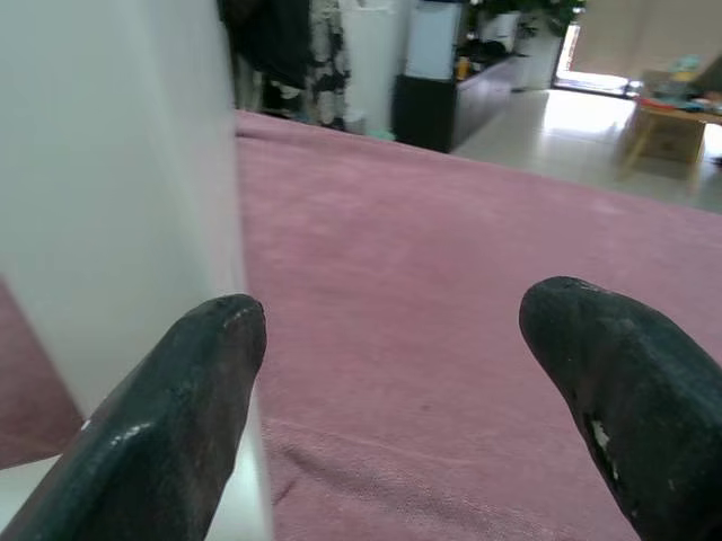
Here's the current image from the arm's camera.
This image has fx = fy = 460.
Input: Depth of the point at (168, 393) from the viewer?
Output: I'd say 2.4 in.
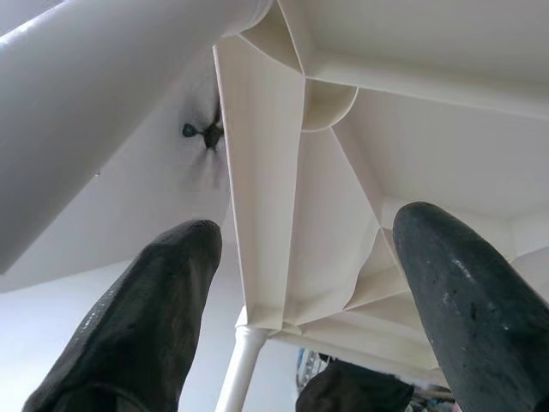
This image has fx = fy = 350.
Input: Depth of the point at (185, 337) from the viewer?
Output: I'd say 2.7 in.
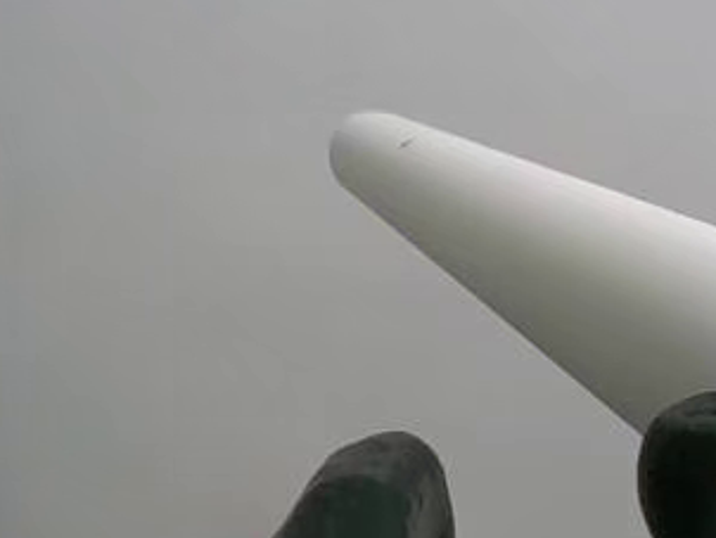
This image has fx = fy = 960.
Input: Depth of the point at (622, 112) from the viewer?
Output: I'd say 32.8 in.
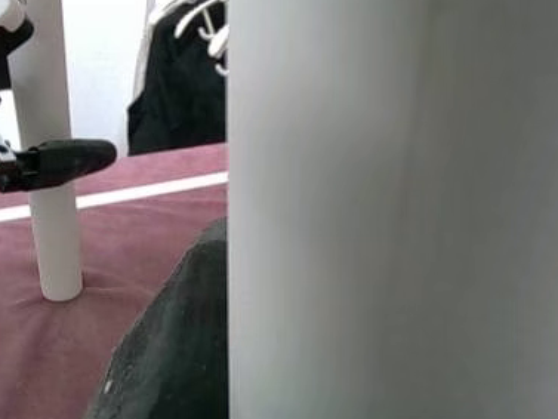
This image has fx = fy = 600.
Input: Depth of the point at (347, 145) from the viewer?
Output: I'd say 2.0 in.
